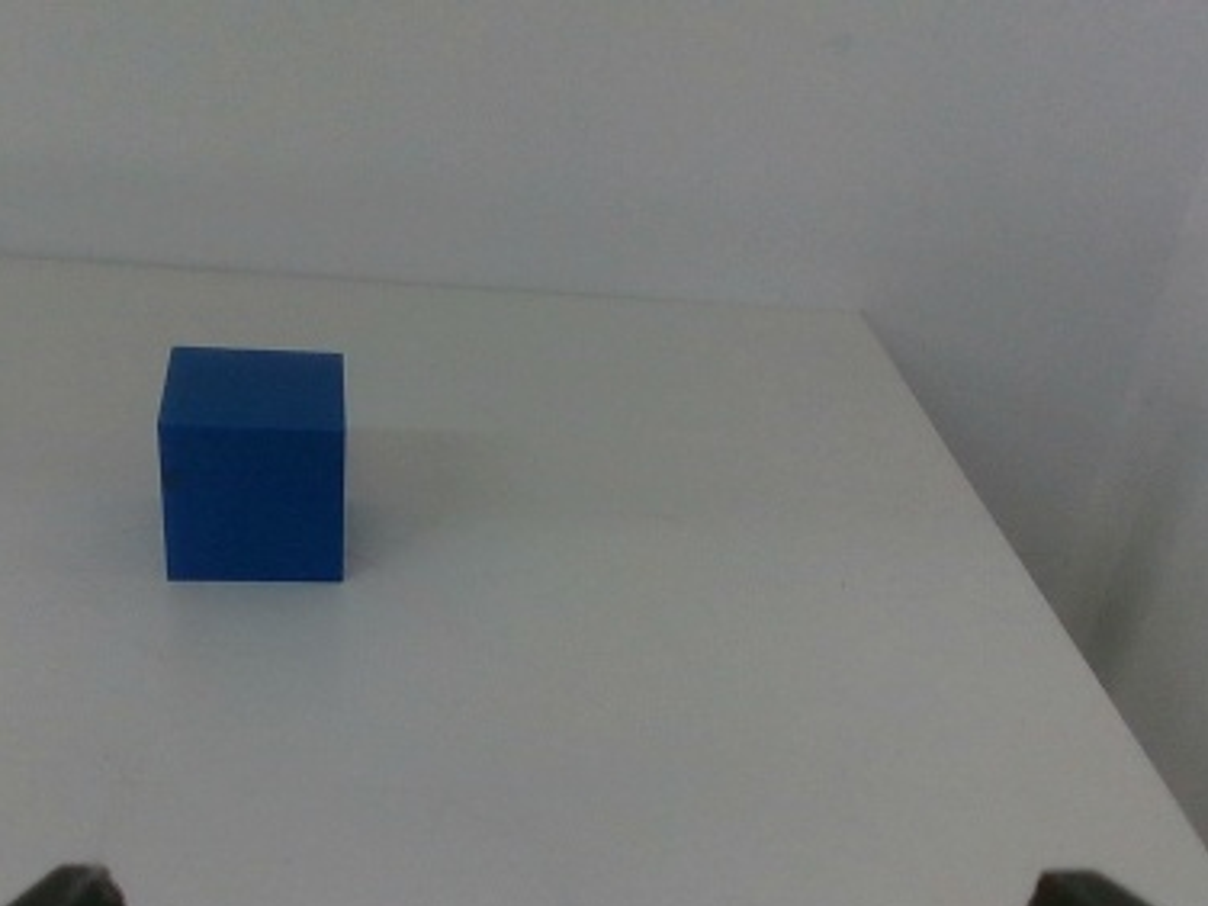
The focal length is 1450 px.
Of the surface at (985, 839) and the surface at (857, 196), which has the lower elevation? surface at (985, 839)
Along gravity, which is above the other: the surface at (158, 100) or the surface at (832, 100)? surface at (832, 100)
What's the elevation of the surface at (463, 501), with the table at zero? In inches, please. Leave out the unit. 0.0
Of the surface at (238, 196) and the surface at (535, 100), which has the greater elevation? surface at (535, 100)
